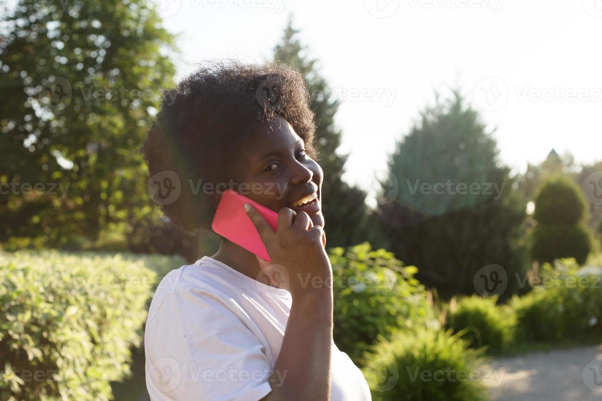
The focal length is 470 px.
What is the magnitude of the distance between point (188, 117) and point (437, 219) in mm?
12686

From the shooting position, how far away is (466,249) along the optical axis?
43.7 feet

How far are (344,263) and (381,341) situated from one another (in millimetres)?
1289

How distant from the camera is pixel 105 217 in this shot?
17.7 metres

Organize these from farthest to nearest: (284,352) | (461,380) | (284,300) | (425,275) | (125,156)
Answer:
1. (125,156)
2. (425,275)
3. (461,380)
4. (284,300)
5. (284,352)

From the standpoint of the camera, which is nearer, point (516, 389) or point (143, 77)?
point (516, 389)

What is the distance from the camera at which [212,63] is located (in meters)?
1.82

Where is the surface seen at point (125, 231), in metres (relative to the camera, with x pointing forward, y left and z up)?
(17.70, 6.57, -1.18)

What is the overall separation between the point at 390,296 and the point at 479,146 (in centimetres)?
884

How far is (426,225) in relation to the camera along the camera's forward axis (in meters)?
13.6

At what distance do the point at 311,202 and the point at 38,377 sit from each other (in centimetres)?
326

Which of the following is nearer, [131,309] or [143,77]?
[131,309]

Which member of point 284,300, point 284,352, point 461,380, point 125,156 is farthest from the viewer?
point 125,156

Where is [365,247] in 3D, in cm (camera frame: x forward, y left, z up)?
(691, -94, -69)

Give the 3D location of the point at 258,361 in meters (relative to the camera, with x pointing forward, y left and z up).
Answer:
(1.18, 0.11, -0.40)

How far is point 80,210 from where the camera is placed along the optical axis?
17250mm

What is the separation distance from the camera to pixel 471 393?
463cm

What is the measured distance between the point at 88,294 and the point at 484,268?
450 inches

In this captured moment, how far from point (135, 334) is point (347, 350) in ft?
9.11

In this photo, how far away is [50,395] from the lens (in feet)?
12.4

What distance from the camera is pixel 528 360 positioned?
7.70 m

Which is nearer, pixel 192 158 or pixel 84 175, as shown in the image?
pixel 192 158

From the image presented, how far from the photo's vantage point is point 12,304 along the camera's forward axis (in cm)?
340
